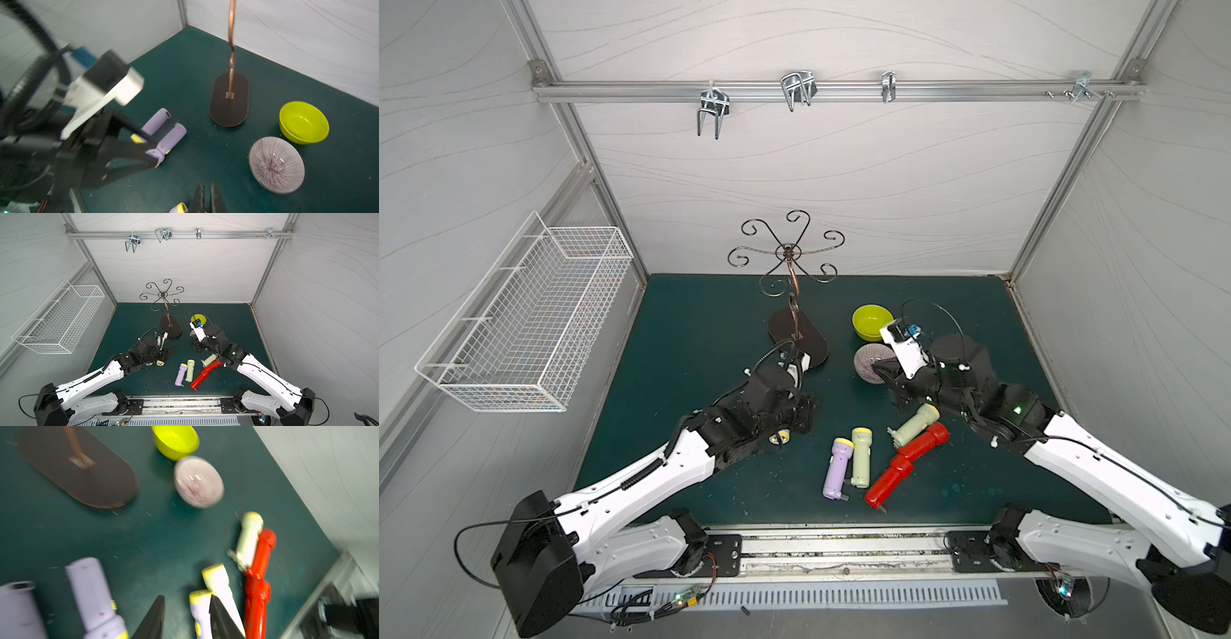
Quick one: lateral offset from the jaws to the striped bowl at (276, 164)? Tell me briefly. Something like 17.4 centimetres right.
Looking down the gripper's axis, how far ahead of the tips is the striped bowl at (276, 164)? Tell me briefly. 19.6 centimetres.
